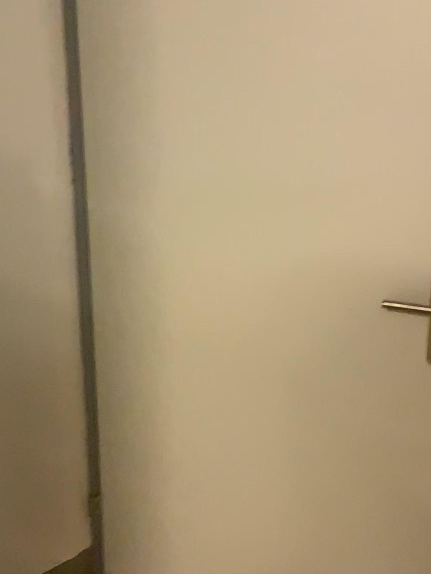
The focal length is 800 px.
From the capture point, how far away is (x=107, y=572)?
95.4 inches

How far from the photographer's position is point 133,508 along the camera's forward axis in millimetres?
2336

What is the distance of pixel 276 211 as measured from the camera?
1.93 meters

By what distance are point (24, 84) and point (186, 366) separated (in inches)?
32.5

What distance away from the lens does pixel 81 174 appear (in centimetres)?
211

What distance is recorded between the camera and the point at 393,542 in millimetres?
2049

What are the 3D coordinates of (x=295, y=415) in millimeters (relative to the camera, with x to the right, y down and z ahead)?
(205, 328, 2054)

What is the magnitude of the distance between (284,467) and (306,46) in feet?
3.48

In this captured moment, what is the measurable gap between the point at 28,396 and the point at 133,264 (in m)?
0.45

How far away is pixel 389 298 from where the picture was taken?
1.88 meters

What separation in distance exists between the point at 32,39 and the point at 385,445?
4.33ft

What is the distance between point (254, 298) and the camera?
6.61ft

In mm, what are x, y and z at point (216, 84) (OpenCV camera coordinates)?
(2, -482, 1903)

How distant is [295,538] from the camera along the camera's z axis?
2.15m

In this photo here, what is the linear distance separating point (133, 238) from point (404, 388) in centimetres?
78

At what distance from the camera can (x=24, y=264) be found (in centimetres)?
206

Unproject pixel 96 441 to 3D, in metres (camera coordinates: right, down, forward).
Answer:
(-0.34, 0.44, 2.32)
